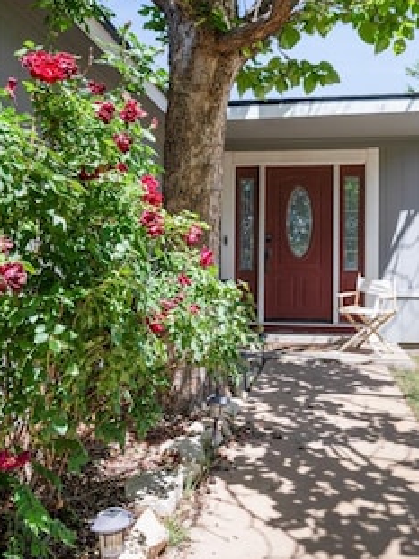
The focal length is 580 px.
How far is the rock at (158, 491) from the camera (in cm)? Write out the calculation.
Edge pixels: (125, 494), (183, 494)
Physical size ≈ 28.8 cm
Apparent size = 183 − 125 = 58 px
Distance = focal length × physical size / apparent size = 580 × 28.8 / 58 = 288.0 cm
